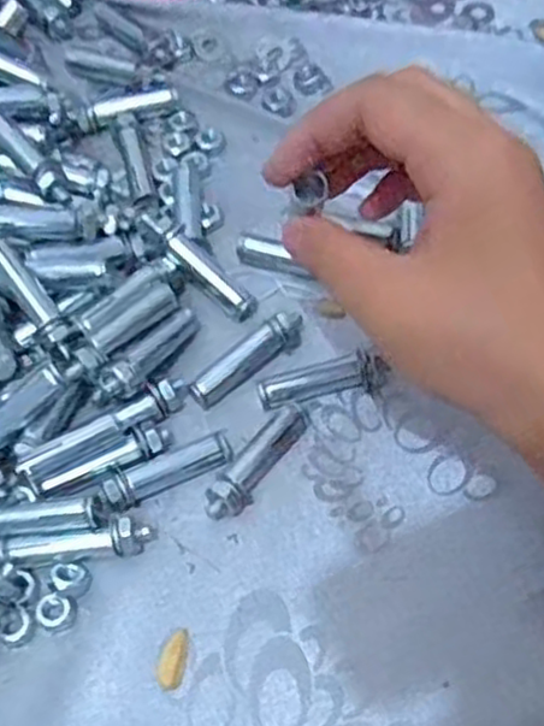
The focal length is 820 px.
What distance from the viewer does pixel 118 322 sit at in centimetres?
33.6

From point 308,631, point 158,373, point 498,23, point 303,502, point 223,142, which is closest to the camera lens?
point 308,631

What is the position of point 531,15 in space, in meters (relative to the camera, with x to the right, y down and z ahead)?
(0.131, -0.171, 0.460)

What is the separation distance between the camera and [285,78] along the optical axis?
43.7cm

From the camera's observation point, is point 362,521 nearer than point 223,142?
Yes

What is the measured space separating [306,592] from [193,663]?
0.155ft

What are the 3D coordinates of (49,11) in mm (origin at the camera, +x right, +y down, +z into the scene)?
(-113, -174, 460)

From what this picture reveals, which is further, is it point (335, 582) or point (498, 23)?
point (498, 23)

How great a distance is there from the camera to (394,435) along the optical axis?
32.5cm

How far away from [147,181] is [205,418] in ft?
0.411

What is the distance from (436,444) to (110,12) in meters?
0.293

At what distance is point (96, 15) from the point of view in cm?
46.5

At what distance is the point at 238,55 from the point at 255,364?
18.4 centimetres

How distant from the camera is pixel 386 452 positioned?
320mm

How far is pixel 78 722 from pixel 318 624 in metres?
0.089

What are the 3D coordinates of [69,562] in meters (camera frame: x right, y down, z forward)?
(-0.074, 0.073, 0.293)

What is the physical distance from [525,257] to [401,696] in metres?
0.145

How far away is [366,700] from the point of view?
0.865 ft

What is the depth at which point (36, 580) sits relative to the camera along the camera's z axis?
0.944 feet

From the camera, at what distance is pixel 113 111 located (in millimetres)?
421

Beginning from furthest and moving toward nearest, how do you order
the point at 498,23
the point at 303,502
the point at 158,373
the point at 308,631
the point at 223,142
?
the point at 498,23
the point at 223,142
the point at 158,373
the point at 303,502
the point at 308,631

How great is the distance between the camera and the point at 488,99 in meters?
0.427

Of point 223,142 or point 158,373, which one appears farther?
point 223,142
